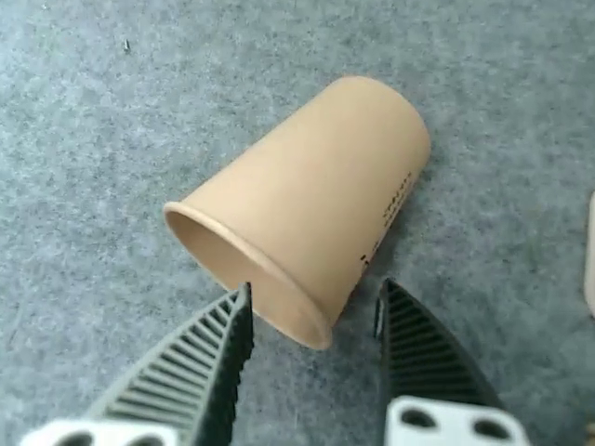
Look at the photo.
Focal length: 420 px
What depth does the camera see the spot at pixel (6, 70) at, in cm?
I'd estimate 24.1 centimeters.
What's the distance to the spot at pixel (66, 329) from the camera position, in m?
The depth is 0.181 meters.
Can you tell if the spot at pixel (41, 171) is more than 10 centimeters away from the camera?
Yes
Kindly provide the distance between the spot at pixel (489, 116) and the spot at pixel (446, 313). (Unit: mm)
Looks like 96 millimeters.
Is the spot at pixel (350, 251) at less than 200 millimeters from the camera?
Yes
